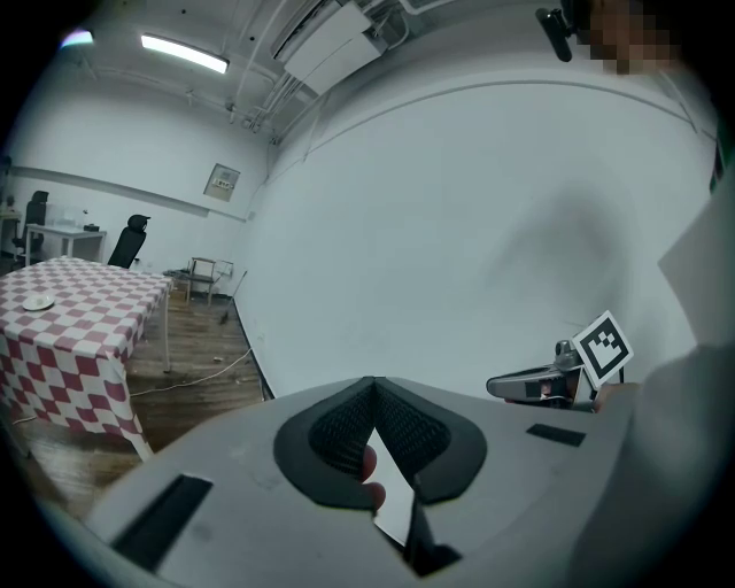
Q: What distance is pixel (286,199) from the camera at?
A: 1.494 m
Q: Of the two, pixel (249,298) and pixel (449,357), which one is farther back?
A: pixel (249,298)
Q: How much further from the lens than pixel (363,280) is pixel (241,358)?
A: 0.743 m
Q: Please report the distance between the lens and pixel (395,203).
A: 0.637 m
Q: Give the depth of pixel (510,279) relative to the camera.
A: 0.367 m
